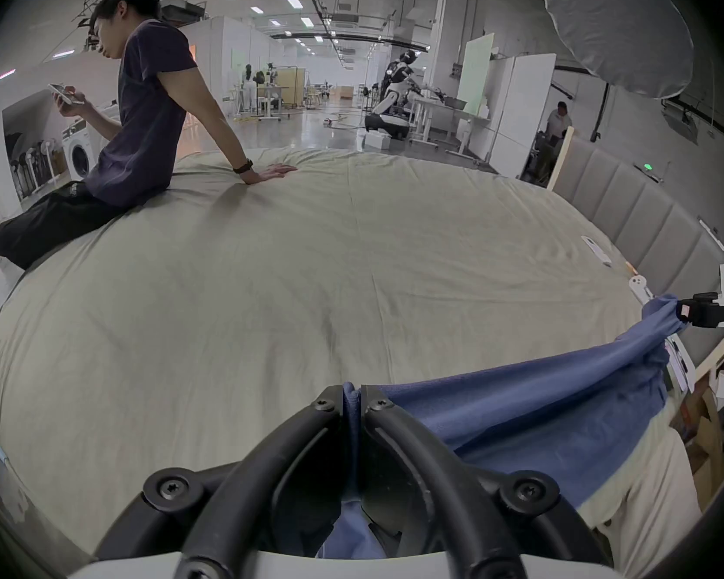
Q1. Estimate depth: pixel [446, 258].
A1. 41 cm

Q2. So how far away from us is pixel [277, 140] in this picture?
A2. 291 cm

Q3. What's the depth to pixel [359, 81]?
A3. 472 cm

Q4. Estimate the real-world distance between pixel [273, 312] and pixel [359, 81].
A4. 682 cm

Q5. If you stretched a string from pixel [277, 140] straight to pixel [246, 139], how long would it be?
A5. 56 cm

